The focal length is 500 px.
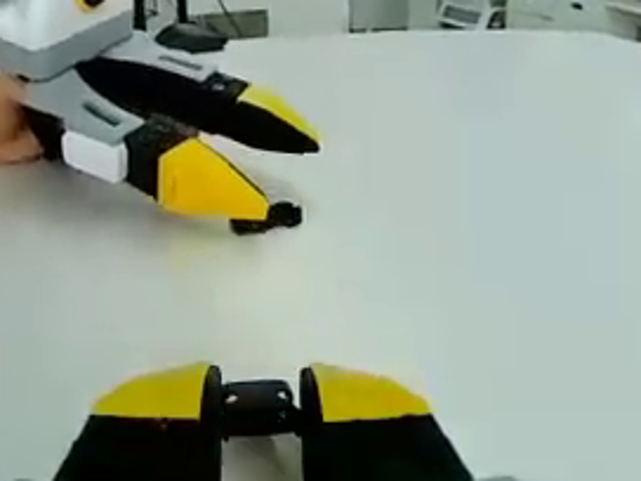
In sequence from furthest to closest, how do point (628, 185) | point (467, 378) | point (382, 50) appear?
point (382, 50), point (628, 185), point (467, 378)

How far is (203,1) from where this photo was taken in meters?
1.863

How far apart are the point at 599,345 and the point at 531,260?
5.9cm

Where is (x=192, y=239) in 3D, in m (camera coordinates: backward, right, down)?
(-0.223, -0.059, 0.000)

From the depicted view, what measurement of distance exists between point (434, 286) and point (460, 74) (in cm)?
38.9

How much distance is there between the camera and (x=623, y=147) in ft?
1.136

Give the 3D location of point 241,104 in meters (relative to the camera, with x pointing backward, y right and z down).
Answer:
(-0.242, -0.040, -0.068)

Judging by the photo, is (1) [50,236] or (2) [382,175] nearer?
(1) [50,236]

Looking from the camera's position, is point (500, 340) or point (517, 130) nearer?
point (500, 340)

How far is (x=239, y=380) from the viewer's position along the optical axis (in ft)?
0.508

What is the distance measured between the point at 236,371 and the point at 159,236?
9.3 cm

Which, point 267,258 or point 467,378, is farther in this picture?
point 267,258

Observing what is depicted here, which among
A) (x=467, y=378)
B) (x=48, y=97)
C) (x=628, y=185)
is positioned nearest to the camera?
(x=467, y=378)

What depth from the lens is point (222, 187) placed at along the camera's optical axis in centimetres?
21.4

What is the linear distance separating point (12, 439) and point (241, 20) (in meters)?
2.138

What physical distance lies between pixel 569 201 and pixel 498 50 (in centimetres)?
48.0

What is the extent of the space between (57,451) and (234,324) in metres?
0.078

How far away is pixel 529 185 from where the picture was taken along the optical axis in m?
0.284

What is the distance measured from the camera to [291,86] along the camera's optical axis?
45.3 cm

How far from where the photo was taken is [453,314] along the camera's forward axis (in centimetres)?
18.6

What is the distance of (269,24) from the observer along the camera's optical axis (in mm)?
2025

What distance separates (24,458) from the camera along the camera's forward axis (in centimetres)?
11.6

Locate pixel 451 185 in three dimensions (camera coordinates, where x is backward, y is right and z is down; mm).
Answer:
(-282, 76, -30)
